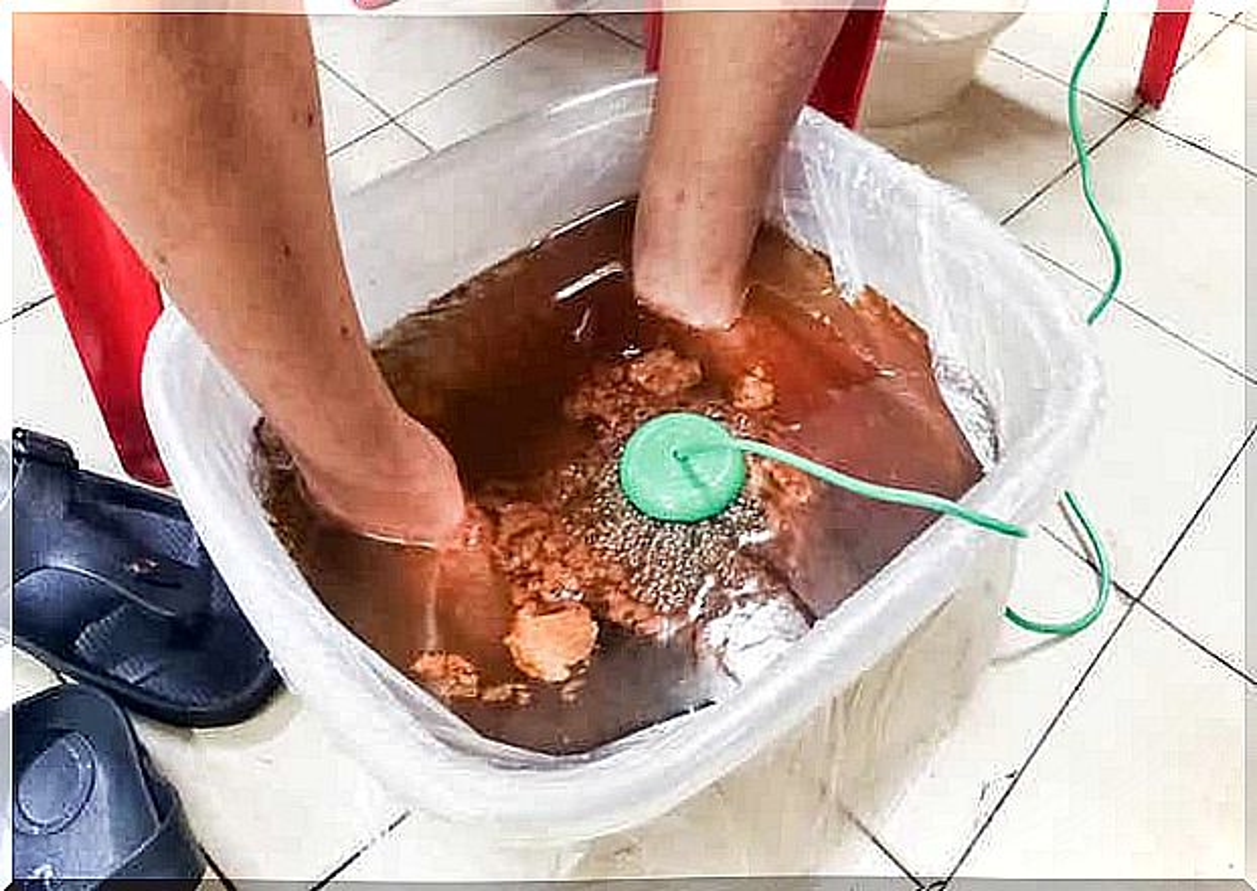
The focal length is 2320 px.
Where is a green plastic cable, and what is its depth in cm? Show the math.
Pixel: (879, 489)
Edge pixels: (731, 442), (1029, 533)
Size in the image = sqrt((1029 - 731)**2 + (533 - 442)**2) = 312 px
Physical size ~ 16.9 cm
Distance = focal length * physical size / size in the image = 2320 * 16.9 / 312 = 125.7 cm
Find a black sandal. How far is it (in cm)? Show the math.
Pixel: (126, 594)
Edge pixels: (13, 440), (241, 719)
Size in the image = sqrt((241 - 13)**2 + (719 - 440)**2) = 360 px
Physical size ~ 21.6 cm
Distance = focal length * physical size / size in the image = 2320 * 21.6 / 360 = 139.2 cm
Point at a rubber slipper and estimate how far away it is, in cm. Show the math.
Pixel: (92, 800)
Edge pixels: (27, 699), (146, 885)
Size in the image = sqrt((146 - 27)**2 + (885 - 699)**2) = 221 px
Physical size ~ 12.5 cm
Distance = focal length * physical size / size in the image = 2320 * 12.5 / 221 = 131.2 cm
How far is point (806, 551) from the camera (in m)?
1.352
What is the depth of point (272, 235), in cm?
107.5
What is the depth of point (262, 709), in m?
1.397
